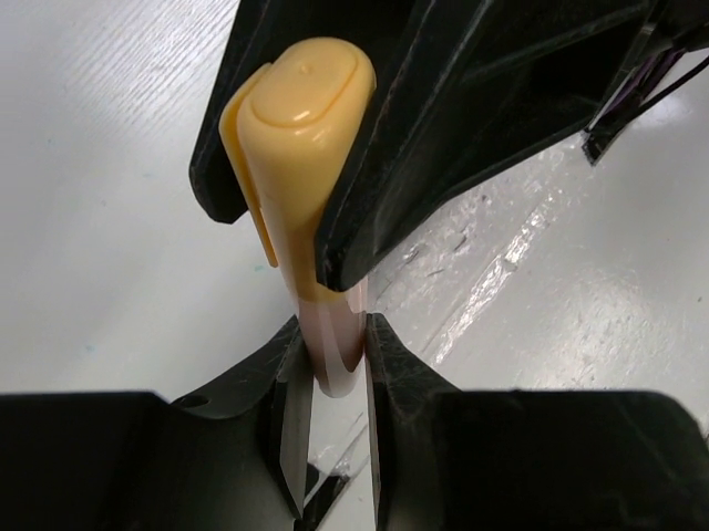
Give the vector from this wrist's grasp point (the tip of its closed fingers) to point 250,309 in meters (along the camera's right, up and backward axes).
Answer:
(-0.081, -0.014, -0.204)

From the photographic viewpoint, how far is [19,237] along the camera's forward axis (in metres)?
0.30

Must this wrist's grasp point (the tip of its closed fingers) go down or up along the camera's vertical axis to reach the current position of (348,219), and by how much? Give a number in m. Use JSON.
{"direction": "up", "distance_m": 0.025}

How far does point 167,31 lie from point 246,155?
314 millimetres

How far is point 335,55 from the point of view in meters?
0.07

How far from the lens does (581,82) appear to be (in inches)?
4.19

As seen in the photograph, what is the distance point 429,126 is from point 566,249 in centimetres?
42.5

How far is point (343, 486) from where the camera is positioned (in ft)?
0.20

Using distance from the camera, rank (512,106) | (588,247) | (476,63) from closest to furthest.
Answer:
(476,63) → (512,106) → (588,247)

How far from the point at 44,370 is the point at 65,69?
0.702 ft

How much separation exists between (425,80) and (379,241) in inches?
1.21

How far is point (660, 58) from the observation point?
45.4cm

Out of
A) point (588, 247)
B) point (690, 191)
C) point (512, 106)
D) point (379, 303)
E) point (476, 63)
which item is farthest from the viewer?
point (690, 191)

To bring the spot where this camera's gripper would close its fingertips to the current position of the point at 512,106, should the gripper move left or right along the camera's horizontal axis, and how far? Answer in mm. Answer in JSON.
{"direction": "right", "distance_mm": 45}

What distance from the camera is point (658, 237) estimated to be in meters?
0.49

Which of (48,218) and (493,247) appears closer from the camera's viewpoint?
(48,218)

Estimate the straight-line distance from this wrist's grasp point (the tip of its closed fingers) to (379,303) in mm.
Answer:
239

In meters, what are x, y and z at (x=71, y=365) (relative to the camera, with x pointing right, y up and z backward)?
(-0.211, -0.069, -0.316)

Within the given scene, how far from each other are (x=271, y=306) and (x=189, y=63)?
0.20 meters

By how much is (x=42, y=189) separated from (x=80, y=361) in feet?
0.41

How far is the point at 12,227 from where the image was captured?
0.974 feet

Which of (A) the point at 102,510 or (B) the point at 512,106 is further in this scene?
(B) the point at 512,106

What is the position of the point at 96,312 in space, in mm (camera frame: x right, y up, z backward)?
(-193, -30, -318)

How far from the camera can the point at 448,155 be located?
0.10 meters

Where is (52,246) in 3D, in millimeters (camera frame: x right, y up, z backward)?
(-217, 18, -305)

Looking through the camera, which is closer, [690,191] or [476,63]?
[476,63]

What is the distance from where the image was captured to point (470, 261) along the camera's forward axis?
0.41m
